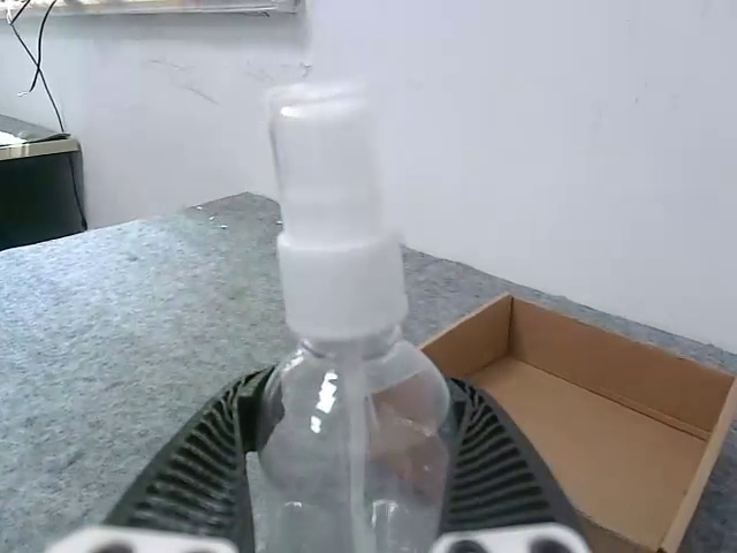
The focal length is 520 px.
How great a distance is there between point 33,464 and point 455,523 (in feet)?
0.986

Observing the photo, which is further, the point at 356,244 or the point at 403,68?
the point at 403,68

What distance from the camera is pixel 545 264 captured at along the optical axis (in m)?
0.511

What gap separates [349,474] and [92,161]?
1.253m

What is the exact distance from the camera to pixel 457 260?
0.577m

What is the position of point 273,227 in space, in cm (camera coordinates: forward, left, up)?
(66.0, 13.5, 6.3)

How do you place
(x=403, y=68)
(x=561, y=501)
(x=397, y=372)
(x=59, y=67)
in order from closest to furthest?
(x=561, y=501) → (x=397, y=372) → (x=403, y=68) → (x=59, y=67)

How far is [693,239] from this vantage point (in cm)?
42.1

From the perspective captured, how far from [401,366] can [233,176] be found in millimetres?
762

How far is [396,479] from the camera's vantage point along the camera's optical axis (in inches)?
4.29

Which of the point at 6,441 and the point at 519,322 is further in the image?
the point at 519,322

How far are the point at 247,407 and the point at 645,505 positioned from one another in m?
0.255

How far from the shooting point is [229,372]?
0.377 meters

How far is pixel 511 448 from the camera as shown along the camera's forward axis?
3.81 inches

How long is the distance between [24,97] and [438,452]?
1.567 m

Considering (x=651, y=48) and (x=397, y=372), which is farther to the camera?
(x=651, y=48)

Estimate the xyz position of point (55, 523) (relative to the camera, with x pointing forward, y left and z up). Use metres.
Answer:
(0.258, 0.161, -0.122)

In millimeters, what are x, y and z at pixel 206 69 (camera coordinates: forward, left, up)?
(773, 256, 308)

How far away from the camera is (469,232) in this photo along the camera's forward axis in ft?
1.827

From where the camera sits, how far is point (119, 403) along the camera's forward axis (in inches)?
13.52

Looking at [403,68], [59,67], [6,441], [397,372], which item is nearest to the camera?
[397,372]

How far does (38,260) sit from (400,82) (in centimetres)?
42.8

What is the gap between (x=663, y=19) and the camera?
1.268 ft
